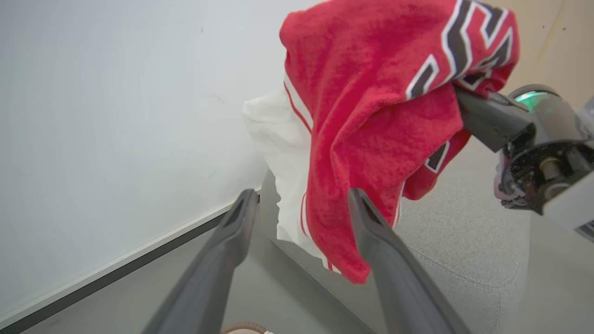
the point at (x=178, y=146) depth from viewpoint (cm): 60
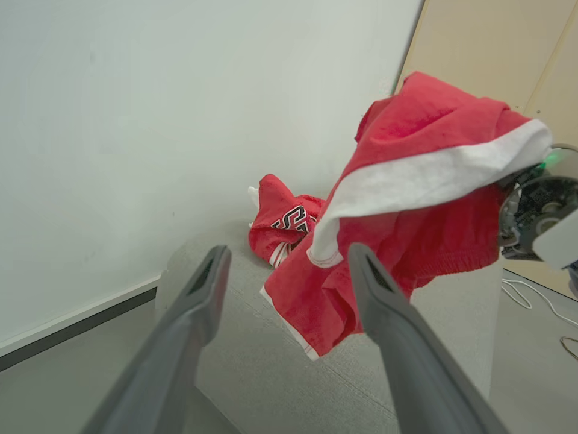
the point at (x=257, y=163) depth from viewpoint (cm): 96
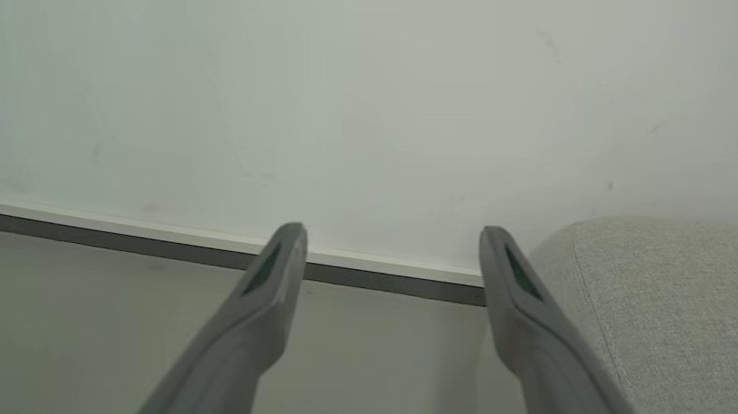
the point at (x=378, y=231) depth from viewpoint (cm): 69
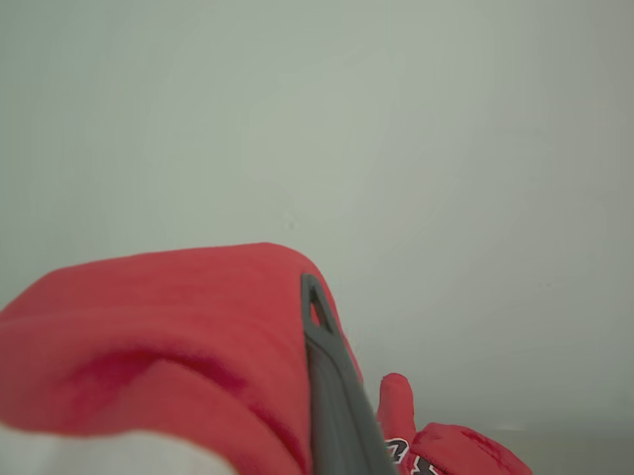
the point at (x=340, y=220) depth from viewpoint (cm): 64
